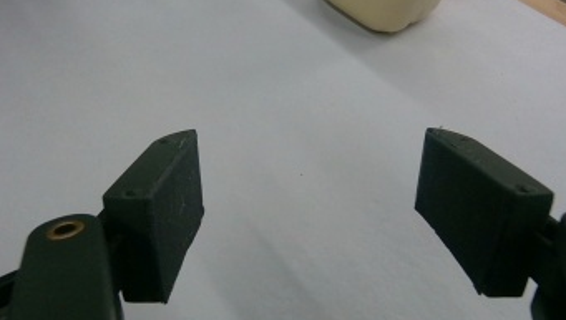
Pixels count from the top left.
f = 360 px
### Is the point at (105, 188) further back in the scene than the point at (231, 27)?
no

### The point at (231, 188) to the point at (105, 188), how far?
2.3 in

### Which is further off, the point at (231, 188) or the point at (304, 58)?
the point at (304, 58)

### Depth reading at the point at (188, 38)?
9.6 in

